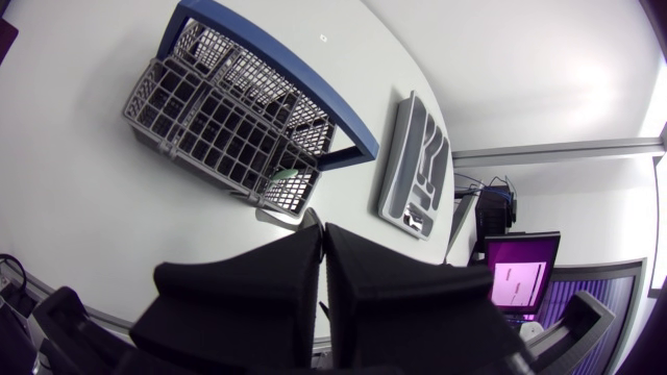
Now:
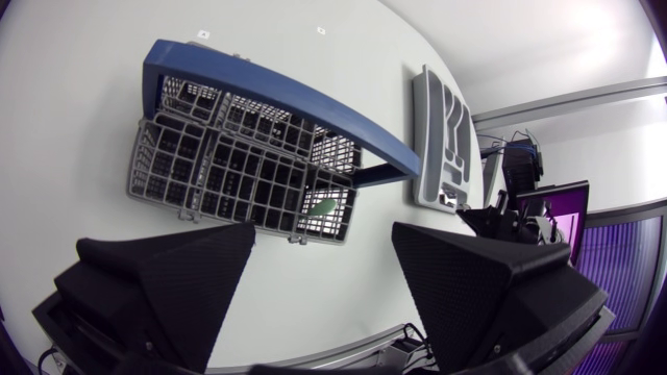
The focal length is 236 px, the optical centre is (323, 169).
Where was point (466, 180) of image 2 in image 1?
[434, 208]
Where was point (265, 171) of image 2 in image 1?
[241, 130]
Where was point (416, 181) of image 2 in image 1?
[383, 195]
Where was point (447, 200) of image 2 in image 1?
[412, 222]
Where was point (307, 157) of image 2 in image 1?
[281, 130]
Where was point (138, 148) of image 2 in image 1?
[142, 81]
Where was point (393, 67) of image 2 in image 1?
[383, 88]
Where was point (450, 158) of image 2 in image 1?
[421, 183]
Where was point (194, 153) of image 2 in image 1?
[187, 98]
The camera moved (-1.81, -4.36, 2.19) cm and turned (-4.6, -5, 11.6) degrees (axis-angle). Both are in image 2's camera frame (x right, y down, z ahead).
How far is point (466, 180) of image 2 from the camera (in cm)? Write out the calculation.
Match in image 1: (434, 208)
Lens distortion: too large to triangulate
Depth by eye ≈ 62.8 cm
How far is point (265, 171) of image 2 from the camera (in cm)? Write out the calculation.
Match in image 1: (241, 130)
Lens distortion: small
Without the rotation = (241, 130) rotated by (4.6, 5, -11.6) degrees = (254, 127)
Shift in y = 127 − 171 = -44 px
Pixels from centre = 127 − 169 = -42 px
Depth = (focal length × move down − pixels from centre × move ahead) ÷ shift = (236 × (-4.36) − (-42) × 2.19) ÷ (-44) = (-1028.96 − (-91.98)) ÷ (-44) = -936.98 ÷ (-44) = 21.3 cm
